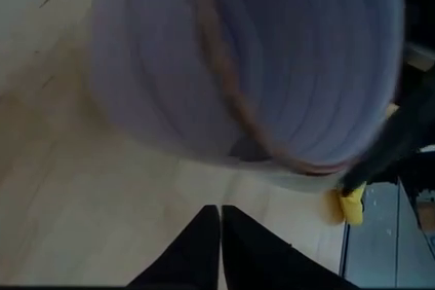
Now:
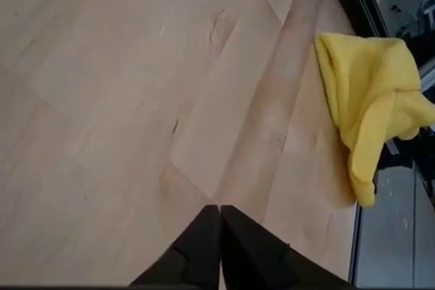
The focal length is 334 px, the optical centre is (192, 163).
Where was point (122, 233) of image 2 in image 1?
[130, 257]
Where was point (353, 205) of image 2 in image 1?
[342, 223]
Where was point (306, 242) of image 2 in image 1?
hidden
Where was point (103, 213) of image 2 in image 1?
[112, 238]
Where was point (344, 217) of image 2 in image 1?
[333, 233]
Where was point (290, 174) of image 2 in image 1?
[285, 194]
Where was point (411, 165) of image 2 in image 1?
[397, 180]
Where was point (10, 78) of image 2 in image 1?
[32, 112]
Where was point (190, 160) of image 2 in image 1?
[193, 185]
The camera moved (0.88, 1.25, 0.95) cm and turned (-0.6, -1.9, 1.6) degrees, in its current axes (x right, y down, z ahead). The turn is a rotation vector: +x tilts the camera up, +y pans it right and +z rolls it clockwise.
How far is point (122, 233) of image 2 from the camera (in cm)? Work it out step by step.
Same point in image 1: (130, 257)
Lens distortion: small
Without the rotation = (130, 257) rotated by (0.6, 1.9, -1.6) degrees = (144, 254)
Disparity in x = 144 - 122 = 22 px
Pixels from centre = 144 - 192 = -48 px
Depth = (focal length * move right - pixels from centre * move ahead) / disparity = (334 * 0.88 - (-48) * 0.95) / 22 = (293.92 - (-45.6)) / 22 = 339.52 / 22 = 15.4 cm
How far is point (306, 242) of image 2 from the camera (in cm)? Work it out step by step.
Same point in image 1: hidden, so can't triangulate
Depth: about 27.5 cm
